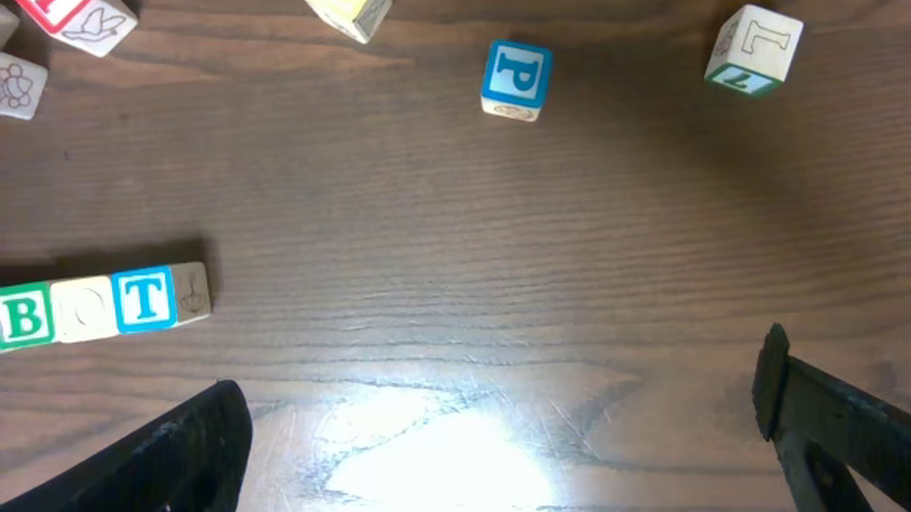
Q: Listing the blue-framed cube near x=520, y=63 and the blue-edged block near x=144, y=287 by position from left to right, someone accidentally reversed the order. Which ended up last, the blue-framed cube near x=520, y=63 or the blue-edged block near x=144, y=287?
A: the blue-edged block
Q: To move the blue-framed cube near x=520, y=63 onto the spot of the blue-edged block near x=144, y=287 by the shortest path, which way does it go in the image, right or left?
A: left
